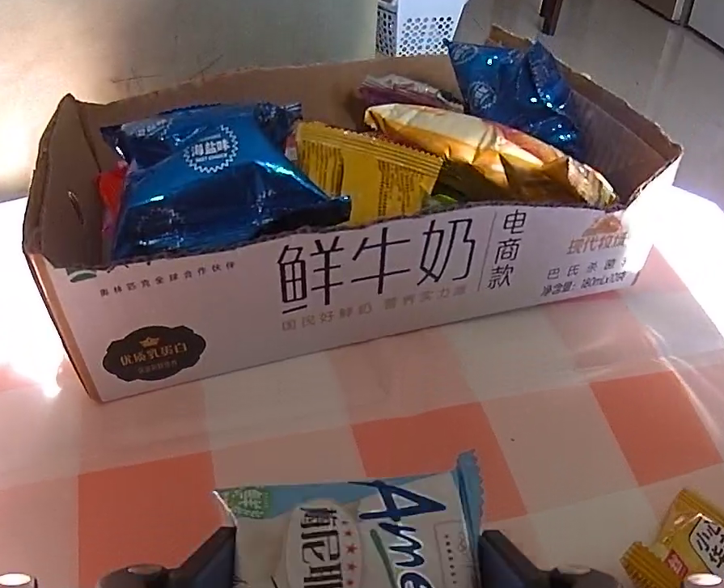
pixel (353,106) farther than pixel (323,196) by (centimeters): 17
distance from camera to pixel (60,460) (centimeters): 22
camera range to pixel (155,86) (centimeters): 38
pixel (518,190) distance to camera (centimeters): 27
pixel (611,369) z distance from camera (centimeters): 27
